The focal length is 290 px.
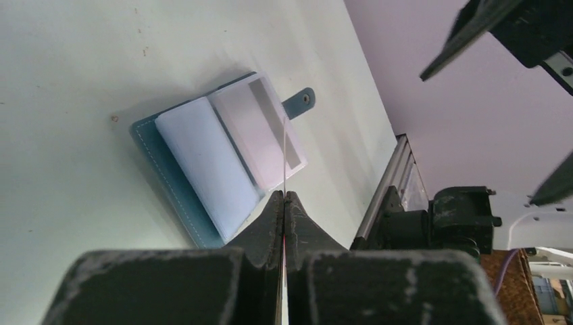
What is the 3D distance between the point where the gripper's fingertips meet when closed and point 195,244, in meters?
0.08

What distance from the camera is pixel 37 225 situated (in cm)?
14.0

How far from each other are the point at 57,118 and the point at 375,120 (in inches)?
19.77

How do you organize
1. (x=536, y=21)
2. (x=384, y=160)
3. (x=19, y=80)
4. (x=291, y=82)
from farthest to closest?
(x=384, y=160) → (x=291, y=82) → (x=536, y=21) → (x=19, y=80)

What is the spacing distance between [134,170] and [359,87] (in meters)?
0.44

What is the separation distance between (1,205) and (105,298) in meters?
0.15

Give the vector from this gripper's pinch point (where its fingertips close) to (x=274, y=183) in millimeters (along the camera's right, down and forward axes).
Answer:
(-10, 0, 108)

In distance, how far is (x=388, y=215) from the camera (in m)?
0.46

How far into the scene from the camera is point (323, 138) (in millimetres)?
384

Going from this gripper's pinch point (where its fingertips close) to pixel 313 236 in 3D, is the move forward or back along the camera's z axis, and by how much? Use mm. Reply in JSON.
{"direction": "back", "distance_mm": 61}

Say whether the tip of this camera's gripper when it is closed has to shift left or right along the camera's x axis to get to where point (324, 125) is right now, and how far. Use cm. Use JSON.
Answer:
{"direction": "right", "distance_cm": 5.1}

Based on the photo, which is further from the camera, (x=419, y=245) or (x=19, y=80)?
(x=419, y=245)

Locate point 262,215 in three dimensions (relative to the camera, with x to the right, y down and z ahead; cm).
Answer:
(-1.0, 1.9, 10.9)

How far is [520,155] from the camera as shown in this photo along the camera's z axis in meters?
0.61

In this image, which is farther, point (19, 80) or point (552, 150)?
point (552, 150)

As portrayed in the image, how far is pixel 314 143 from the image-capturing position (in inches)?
14.26

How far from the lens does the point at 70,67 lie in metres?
0.17

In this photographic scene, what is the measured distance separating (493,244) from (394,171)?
0.767ft

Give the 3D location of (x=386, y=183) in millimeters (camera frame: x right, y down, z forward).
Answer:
(176, 37, 521)

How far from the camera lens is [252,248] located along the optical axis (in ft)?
0.26

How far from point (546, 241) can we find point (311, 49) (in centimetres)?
37.8

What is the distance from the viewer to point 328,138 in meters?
0.39

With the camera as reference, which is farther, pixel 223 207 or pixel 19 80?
pixel 223 207

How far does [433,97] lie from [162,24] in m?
0.59

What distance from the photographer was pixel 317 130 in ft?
1.23

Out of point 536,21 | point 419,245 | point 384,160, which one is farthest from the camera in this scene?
point 384,160

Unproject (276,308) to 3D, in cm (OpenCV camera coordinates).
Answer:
(-0.2, 3.1, 6.3)
